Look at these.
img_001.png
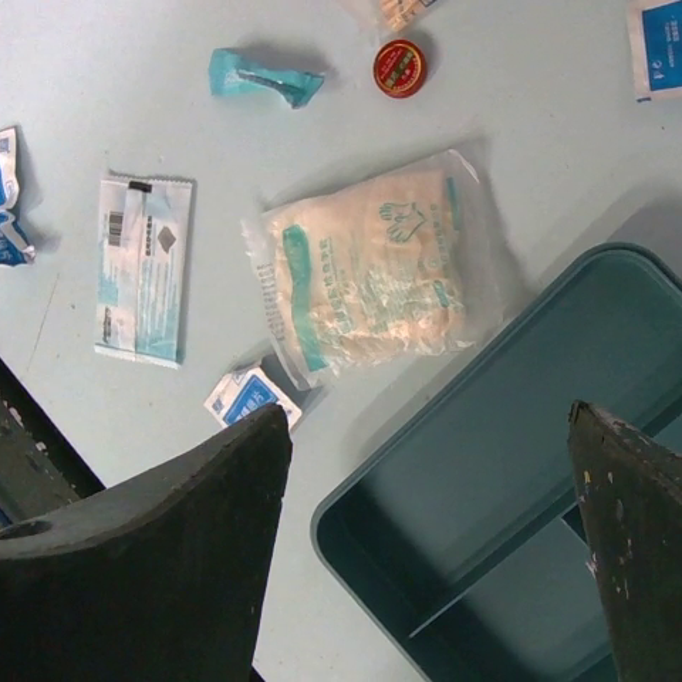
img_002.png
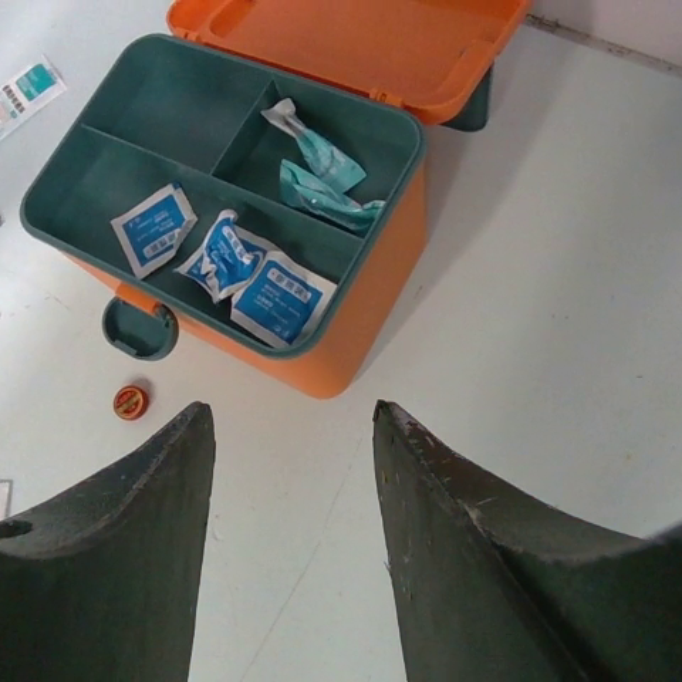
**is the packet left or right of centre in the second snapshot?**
left

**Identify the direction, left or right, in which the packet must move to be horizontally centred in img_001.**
right

